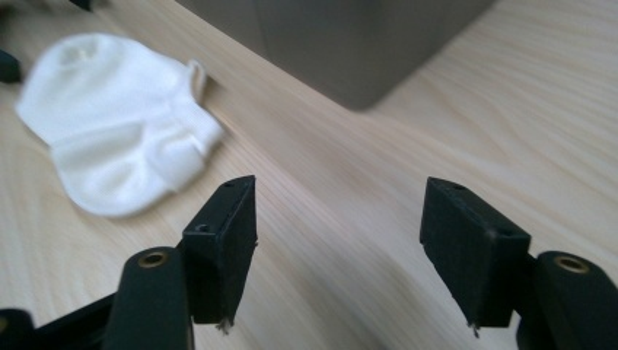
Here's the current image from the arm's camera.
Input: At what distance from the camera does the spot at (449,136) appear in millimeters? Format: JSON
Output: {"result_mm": 156}
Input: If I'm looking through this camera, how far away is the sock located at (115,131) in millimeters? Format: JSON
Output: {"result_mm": 168}
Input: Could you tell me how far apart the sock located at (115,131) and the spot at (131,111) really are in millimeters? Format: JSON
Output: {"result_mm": 15}
